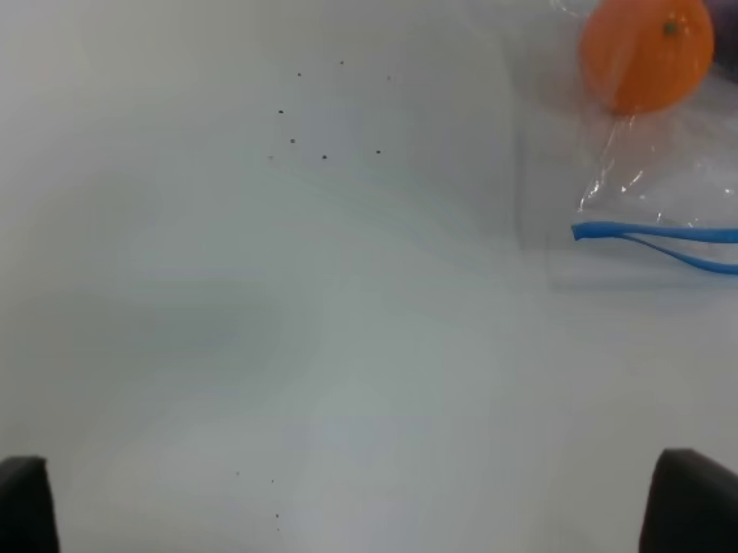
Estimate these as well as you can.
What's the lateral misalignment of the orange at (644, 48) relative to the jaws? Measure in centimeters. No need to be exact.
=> right 19 centimeters
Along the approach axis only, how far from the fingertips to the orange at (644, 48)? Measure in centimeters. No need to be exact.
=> 40 centimeters
